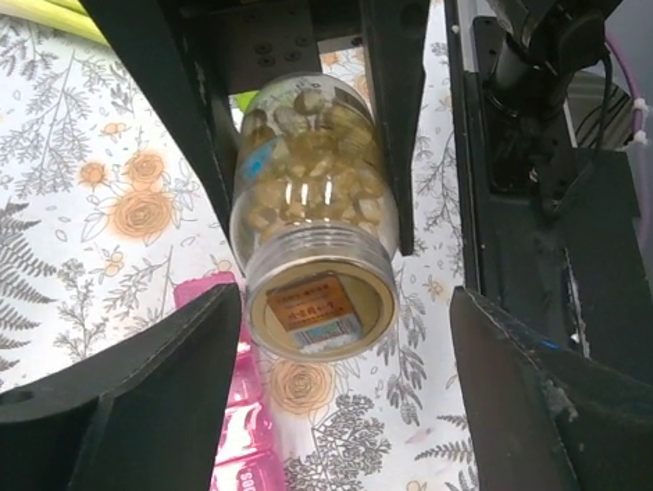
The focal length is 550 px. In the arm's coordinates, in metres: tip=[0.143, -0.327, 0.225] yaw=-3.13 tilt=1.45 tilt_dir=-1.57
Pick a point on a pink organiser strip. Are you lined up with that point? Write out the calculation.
Pink organiser strip: at (248, 488)
Where the gripper would land, going straight down: (345, 299)
Offset right in the image ≈ -0.045 m
Offset up in the image ≈ -0.024 m
Image right, in the arm's axes = (cos(yaw), sin(yaw)) = (cos(-3.13), sin(-3.13)) = (-1.000, -0.012)
Image up, in the arm's axes = (-sin(yaw), cos(yaw)) = (0.012, -1.000)
Move = offset right * image right + offset up * image up = -0.045 * (-1.000, -0.012) + (-0.024) * (0.012, -1.000) = (0.045, 0.025) m
New position = tip + move = (0.143, -0.327) + (0.045, 0.025) = (0.188, -0.302) m
Distance to move = sqrt(0.045^2 + 0.025^2) = 0.051 m
Lined up (within 0.02 m)? 0.051 >= 0.02, so no
